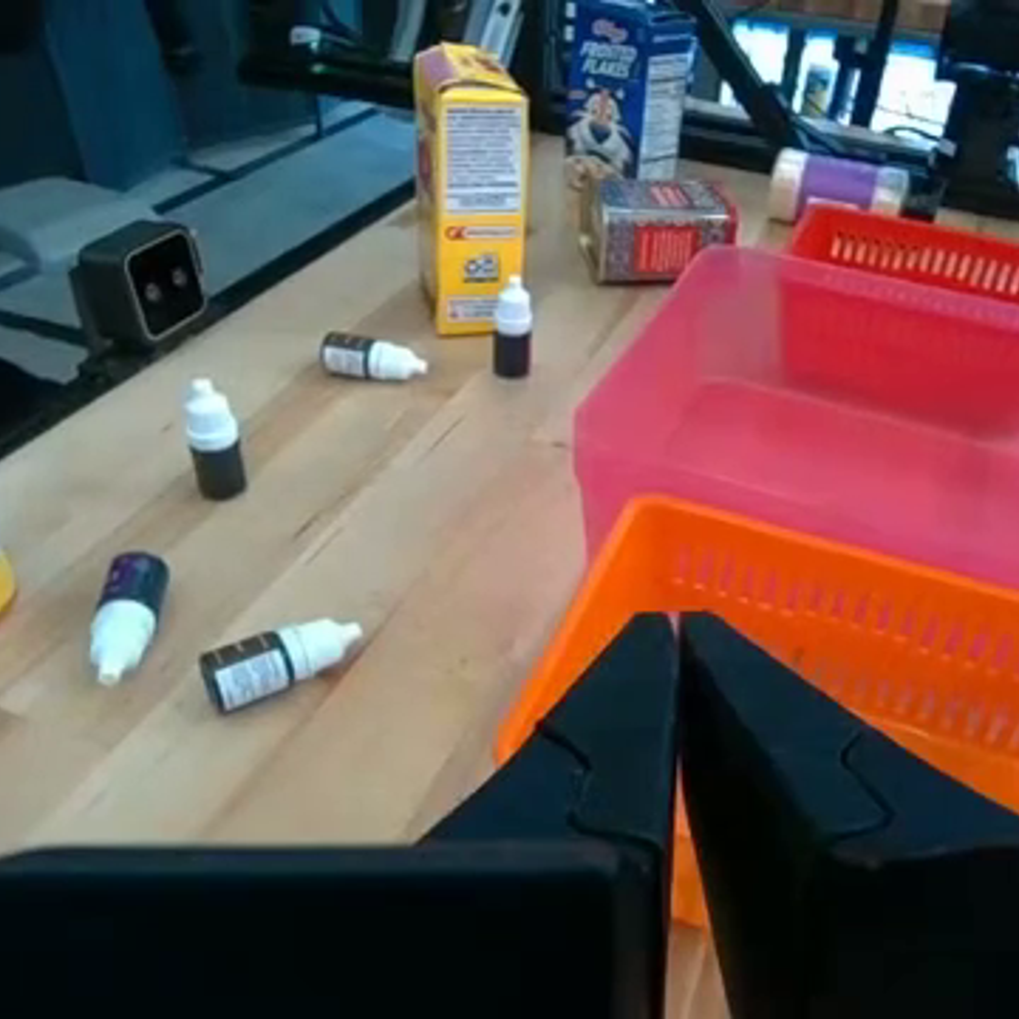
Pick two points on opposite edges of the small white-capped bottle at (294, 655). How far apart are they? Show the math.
Actual size ≈ 4.8 cm
Edge pixels: (205, 686), (360, 634)
Size in the image = √((360 − 205)² + (686 − 634)²) = 163 px
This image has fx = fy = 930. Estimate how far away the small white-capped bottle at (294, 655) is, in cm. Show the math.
Distance from the camera = focal length × actual size / size in the image = 930 × 4.8 / 163 = 27.4 cm
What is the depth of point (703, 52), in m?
0.749
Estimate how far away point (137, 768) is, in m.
0.264
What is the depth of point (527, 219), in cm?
62.0
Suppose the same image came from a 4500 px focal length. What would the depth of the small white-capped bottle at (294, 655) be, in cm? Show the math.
Distance from the camera = focal length × actual size / size in the image = 4500 × 4.8 / 163 = 132.5 cm
